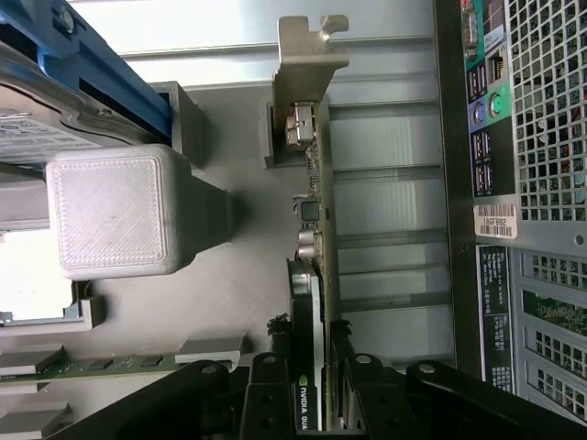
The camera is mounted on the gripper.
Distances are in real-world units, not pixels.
Prompt: Tell me how far it is between pixel 302,113 and pixel 575,107. Roughly is fine.
Response: 102mm.

Prompt: Tell me how far it is between pixel 118,133 and pixel 578,93. Roughly is fine.
Response: 176mm.

Prompt: Tell me how far it is between pixel 527,126 and pixel 487,301. Roughly is fine.
Response: 101mm.

Prompt: Give the depth of pixel 578,93 relative to the camera. Roughly is fine.
Response: 131mm.

Prompt: what is distance of pixel 487,301 to the camera
Roughly is fine.
Response: 208mm.

Prompt: What's the z-distance of pixel 575,107 from the camera? Roughly is fine.
Response: 132mm.

Prompt: What's the depth of pixel 527,126 in this frame? Roughly is fine.
Response: 159mm.

